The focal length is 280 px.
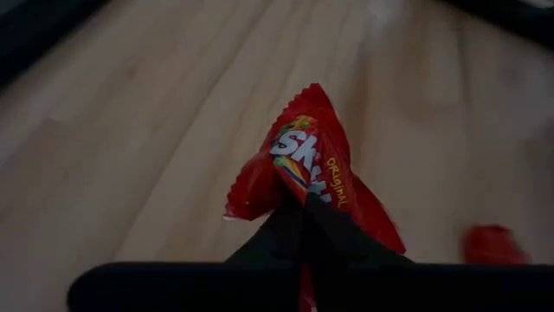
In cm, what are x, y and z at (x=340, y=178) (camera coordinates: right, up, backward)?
(2.4, -0.8, -11.1)

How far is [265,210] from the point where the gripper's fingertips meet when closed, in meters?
0.016

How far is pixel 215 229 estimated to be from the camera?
7.52 inches

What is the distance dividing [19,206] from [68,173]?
1.22 inches

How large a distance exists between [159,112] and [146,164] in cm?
4.6

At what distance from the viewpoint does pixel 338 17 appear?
13.33 inches

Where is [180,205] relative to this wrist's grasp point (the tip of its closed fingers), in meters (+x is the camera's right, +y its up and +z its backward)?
(-0.078, -0.013, -0.084)

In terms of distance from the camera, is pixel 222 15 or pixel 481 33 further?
pixel 481 33

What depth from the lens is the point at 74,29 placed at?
0.786 ft

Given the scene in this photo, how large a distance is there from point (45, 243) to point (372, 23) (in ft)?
1.262

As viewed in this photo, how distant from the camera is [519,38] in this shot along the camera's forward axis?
426 millimetres

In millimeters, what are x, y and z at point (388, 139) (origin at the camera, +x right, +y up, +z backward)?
(104, 18, -266)

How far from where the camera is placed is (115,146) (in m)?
0.202

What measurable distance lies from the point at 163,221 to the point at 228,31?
197 millimetres

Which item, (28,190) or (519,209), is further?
(519,209)

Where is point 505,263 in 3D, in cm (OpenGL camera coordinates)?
(17.1, -7.9, -20.8)

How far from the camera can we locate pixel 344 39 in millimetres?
321

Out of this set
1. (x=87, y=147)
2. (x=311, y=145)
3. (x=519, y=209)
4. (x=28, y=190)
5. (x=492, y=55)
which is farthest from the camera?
(x=492, y=55)

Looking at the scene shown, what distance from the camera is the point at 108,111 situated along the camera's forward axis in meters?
0.213

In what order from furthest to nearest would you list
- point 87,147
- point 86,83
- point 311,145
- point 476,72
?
point 476,72 → point 86,83 → point 87,147 → point 311,145

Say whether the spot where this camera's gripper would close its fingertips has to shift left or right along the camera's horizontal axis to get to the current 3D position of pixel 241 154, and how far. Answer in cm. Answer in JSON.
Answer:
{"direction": "left", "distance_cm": 3.9}

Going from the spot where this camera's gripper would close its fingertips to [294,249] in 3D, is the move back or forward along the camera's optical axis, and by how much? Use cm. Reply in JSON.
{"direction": "back", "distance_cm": 4.6}

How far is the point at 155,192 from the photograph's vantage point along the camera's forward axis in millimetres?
193

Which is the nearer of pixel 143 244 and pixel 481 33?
pixel 143 244

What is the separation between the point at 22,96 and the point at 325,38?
0.280m

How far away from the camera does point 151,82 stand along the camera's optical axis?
0.233 metres

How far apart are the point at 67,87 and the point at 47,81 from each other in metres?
0.015
